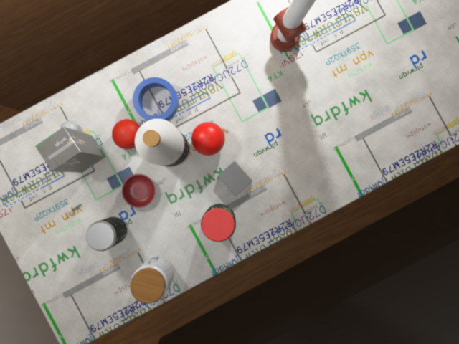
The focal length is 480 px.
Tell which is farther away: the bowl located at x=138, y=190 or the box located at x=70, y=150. The bowl.
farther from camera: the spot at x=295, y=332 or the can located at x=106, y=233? The spot at x=295, y=332.
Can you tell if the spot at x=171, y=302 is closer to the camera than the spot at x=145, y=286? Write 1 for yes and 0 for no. 0
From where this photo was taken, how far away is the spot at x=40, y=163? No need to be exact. 45 in.
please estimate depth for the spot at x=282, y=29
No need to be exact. 41 in.
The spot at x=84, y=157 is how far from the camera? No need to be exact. 40 in.
